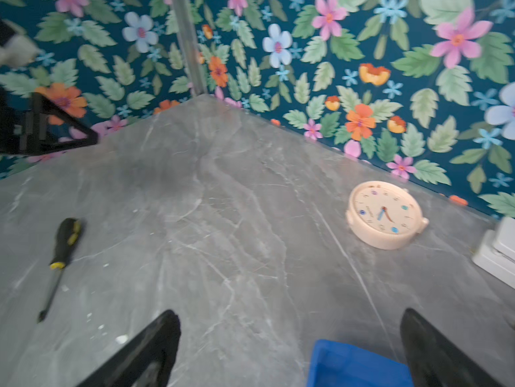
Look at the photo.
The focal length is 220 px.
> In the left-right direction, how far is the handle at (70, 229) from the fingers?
For the handle at (70, 229): 14.0 in to the left.
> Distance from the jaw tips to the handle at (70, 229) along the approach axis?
Approximately 9.6 in.
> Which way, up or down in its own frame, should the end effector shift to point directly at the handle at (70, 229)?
For pointing at the handle at (70, 229), the required vertical shift in the gripper frame is down.
